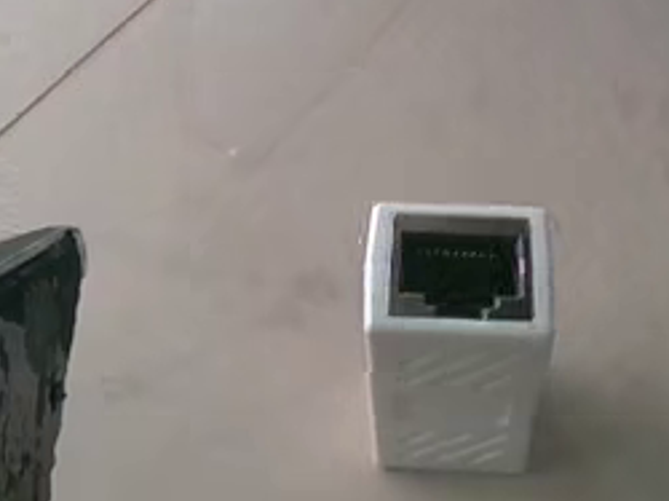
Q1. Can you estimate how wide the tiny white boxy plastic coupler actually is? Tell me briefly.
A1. roughly 2.0 centimeters

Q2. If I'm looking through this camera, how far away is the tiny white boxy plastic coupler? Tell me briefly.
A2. About 11.7 centimeters.

